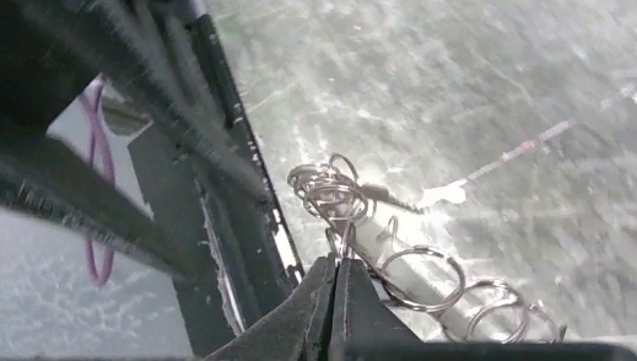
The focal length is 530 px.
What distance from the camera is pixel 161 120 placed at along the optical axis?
15.6cm

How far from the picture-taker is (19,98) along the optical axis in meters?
0.179

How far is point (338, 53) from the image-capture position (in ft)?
1.385

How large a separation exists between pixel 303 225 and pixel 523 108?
0.593ft

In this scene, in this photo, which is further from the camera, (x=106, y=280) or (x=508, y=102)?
(x=106, y=280)

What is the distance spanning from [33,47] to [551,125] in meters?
0.284

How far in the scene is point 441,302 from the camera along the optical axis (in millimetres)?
345

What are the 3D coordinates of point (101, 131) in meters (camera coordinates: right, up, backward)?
(-0.212, 0.047, -0.543)

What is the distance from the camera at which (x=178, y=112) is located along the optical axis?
0.157m

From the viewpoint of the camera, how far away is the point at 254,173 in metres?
0.181

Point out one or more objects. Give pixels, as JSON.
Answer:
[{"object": "keyring", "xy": [335, 197]}]

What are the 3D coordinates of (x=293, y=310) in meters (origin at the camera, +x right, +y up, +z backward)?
(-0.005, -0.025, -0.102)

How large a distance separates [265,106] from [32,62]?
0.925 ft

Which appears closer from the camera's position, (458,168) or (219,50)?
(458,168)

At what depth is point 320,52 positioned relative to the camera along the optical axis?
431 mm

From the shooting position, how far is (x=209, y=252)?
44.6 centimetres

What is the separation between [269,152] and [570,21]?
0.791 feet

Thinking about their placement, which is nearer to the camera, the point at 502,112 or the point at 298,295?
the point at 298,295
